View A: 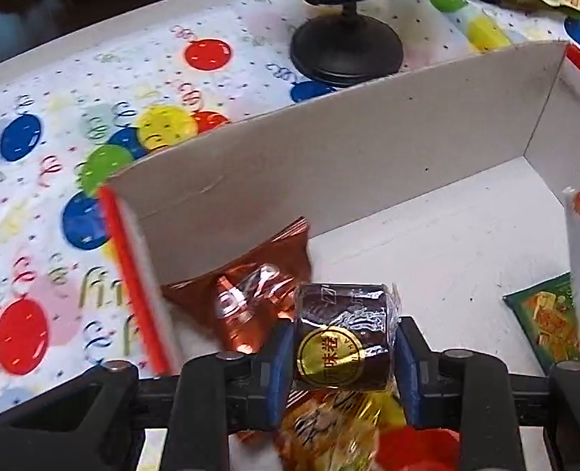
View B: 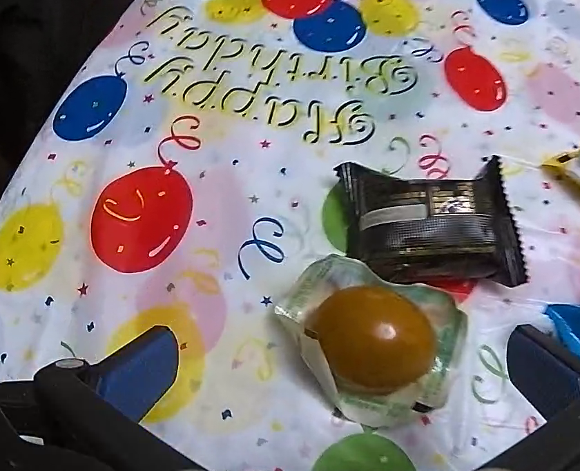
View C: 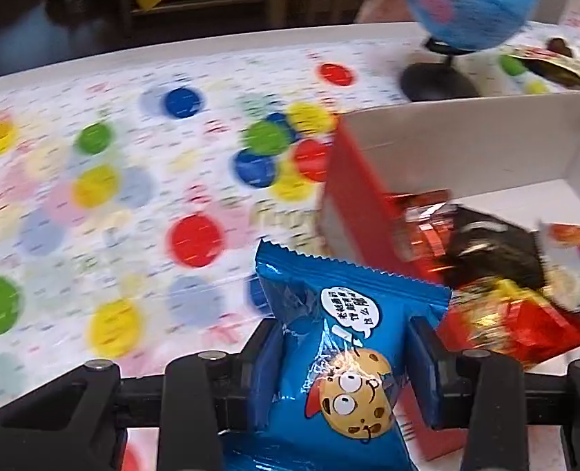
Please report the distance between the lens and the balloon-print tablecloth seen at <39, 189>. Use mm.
Its depth is about 415 mm.
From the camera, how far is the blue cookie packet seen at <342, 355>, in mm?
Roughly 136 mm from the viewpoint.
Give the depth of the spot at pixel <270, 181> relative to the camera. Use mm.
Close to 445 mm.
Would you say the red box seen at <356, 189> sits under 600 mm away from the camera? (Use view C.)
yes
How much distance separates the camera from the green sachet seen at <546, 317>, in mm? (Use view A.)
274 mm.
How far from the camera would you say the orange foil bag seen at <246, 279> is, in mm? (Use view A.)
The depth is 251 mm.
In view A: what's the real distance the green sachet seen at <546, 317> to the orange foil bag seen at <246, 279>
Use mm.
The distance is about 174 mm.
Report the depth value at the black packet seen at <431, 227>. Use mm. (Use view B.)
Somewhere near 195 mm.
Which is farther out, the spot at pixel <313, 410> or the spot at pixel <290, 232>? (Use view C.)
the spot at pixel <290, 232>
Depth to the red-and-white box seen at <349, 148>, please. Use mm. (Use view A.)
Estimated at 271 mm.
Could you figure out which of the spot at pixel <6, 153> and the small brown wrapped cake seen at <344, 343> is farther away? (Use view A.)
The spot at pixel <6, 153>, by depth.
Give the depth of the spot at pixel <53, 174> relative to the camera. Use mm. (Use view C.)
Close to 428 mm.
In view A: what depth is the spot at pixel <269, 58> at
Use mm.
Maybe 424 mm.
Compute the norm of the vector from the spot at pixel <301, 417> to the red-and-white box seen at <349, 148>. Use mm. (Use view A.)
140 mm
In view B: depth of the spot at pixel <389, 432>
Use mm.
It's roughly 180 mm from the lens.
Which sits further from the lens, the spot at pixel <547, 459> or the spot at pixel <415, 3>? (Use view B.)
I'd go with the spot at pixel <415, 3>.
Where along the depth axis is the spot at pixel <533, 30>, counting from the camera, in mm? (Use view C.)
The depth is 700 mm.
